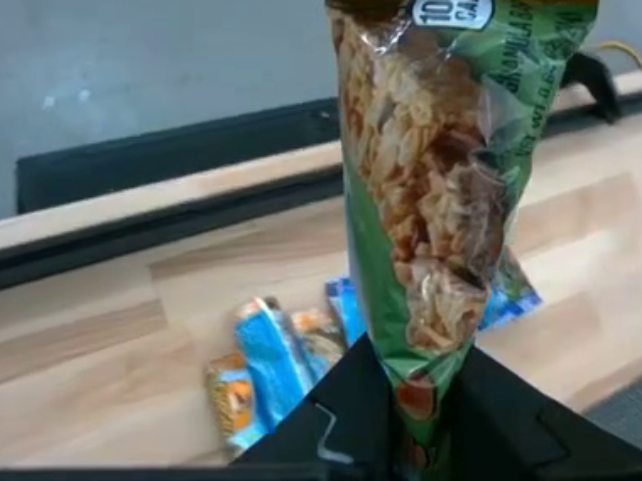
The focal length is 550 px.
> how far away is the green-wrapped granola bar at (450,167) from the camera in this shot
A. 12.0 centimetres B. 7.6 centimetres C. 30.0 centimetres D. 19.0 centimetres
B.
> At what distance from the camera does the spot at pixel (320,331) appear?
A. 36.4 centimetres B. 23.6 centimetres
A.
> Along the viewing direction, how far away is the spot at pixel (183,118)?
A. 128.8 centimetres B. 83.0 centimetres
A.
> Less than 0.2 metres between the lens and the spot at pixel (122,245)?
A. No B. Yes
A.
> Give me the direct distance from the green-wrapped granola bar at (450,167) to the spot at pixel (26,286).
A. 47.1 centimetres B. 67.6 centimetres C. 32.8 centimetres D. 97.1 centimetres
C.
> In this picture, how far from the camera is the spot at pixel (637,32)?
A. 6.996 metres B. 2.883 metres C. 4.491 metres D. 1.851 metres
D.
